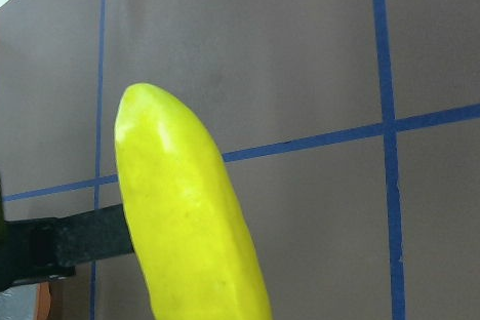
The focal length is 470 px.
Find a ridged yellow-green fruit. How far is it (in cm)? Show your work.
Position in the image: (192, 241)
Endpoints: (143, 275), (254, 250)
Size in pixels = √((254 − 143)² + (275 − 250)²) = 114 px
Real size ≈ 3.7 cm
Depth = focal length × real size / size in pixels = 470 × 3.7 / 114 = 15.3 cm
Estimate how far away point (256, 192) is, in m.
0.46
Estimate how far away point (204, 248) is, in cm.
14.2
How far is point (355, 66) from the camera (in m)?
0.40
